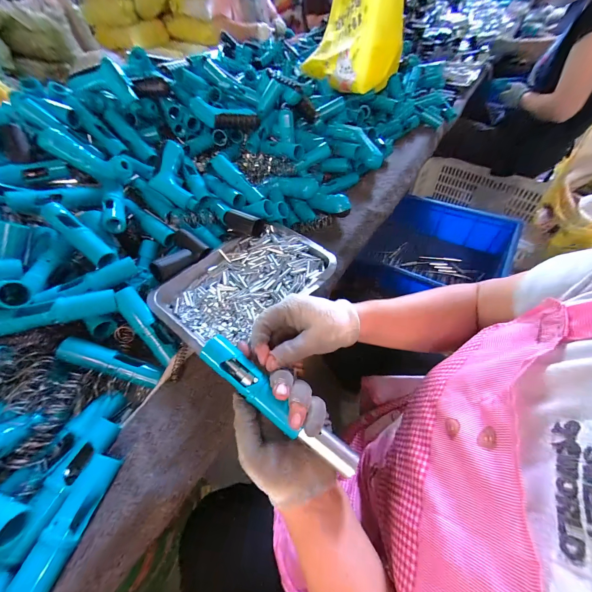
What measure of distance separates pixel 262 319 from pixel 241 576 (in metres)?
0.422

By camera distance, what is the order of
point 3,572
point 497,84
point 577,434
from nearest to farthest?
1. point 577,434
2. point 3,572
3. point 497,84

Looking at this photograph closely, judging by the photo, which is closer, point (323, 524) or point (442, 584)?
point (442, 584)

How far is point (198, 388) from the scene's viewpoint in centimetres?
33.3

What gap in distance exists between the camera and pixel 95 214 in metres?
0.403

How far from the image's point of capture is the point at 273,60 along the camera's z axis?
3.786ft

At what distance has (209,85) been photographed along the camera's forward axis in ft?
1.958

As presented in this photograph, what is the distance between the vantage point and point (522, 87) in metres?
1.097

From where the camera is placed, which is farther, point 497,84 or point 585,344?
point 497,84

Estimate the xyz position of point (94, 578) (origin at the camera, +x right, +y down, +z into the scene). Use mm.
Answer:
(-186, 262, 246)

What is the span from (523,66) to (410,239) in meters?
1.215

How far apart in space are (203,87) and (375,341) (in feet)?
2.164

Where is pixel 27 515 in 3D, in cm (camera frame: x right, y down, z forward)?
(-23.5, 19.2, 23.3)

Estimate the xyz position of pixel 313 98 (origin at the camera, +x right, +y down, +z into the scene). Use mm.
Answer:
(45, -518, 697)

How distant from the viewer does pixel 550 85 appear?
0.946m

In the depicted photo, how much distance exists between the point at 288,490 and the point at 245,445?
0.052m

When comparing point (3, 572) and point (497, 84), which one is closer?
point (3, 572)

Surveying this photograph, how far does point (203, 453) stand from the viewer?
31.3cm

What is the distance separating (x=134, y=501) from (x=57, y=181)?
50.6cm

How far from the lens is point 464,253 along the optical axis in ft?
2.823

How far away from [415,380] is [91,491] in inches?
18.47

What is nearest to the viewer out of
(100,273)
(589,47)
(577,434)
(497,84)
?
(577,434)

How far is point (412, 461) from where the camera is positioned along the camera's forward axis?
0.241 m
